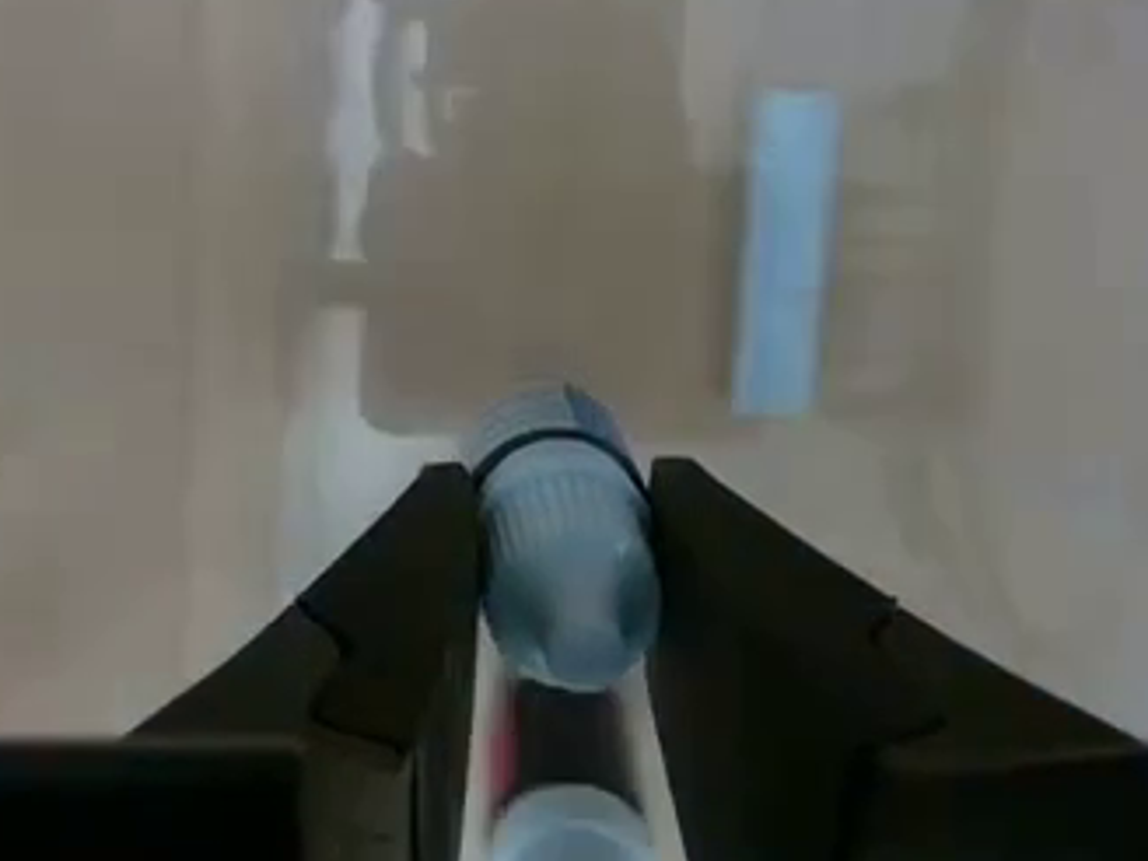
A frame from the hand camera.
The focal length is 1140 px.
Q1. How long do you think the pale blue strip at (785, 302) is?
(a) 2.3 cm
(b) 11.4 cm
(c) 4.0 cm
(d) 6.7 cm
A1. c

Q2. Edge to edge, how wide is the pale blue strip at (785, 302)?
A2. 1.1 cm

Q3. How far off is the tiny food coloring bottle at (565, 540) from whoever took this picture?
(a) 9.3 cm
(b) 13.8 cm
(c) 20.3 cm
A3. a

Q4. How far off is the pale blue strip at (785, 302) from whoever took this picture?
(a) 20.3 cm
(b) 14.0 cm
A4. b

